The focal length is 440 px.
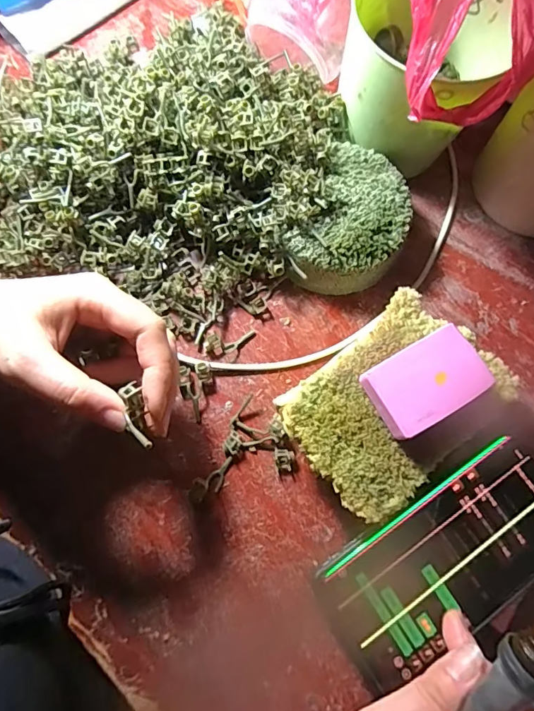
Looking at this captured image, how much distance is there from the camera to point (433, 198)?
1.177 feet

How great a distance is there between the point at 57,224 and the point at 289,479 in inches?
9.39

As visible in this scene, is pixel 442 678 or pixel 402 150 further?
pixel 402 150

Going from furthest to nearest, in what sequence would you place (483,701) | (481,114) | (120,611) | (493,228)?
(493,228) → (120,611) → (481,114) → (483,701)

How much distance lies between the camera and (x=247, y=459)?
31.3cm

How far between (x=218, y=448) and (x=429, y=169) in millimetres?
287

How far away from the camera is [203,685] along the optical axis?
291 millimetres

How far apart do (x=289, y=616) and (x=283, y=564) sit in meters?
0.03

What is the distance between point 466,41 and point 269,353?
0.28 m

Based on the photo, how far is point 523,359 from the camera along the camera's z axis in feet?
1.10

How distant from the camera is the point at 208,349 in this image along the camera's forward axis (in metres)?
0.32

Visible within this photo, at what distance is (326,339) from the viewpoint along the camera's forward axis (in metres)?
0.33

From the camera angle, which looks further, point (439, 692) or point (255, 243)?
point (255, 243)

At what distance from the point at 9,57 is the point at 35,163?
161 mm

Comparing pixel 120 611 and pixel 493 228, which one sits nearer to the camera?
pixel 120 611

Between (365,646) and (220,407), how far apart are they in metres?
0.16

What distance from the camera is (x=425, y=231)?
0.35 m

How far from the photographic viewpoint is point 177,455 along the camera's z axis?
0.31 meters

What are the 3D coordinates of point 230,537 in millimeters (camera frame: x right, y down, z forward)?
(-24, 114, 305)

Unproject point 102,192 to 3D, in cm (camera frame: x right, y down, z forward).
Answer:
(-11.9, -11.9, 30.2)

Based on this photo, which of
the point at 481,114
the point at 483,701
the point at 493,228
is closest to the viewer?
the point at 483,701

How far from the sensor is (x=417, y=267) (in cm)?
34.2

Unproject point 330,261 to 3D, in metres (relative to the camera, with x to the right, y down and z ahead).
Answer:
(0.044, -0.067, 0.301)
